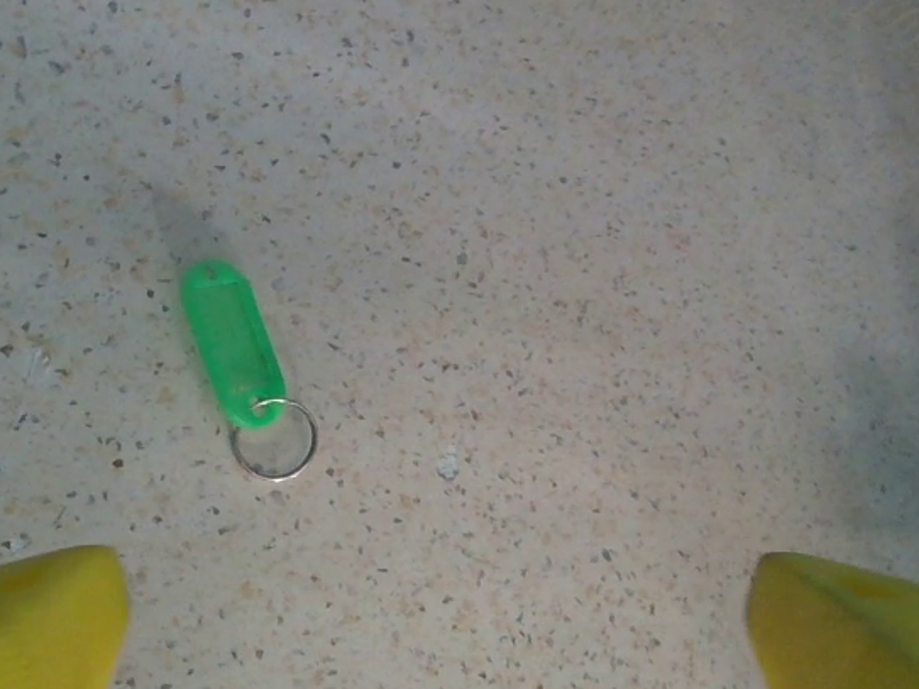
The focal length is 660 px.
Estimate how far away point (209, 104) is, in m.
0.20
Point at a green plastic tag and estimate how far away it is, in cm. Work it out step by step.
Pixel: (239, 358)
Endpoints: (203, 260), (263, 426)
Apparent size = sqrt((263 - 203)**2 + (426 - 260)**2) = 177 px
True size ~ 5.0 cm
Depth = focal length * true size / apparent size = 660 * 5.0 / 177 = 18.6 cm
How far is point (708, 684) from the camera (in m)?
0.25
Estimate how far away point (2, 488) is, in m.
0.15
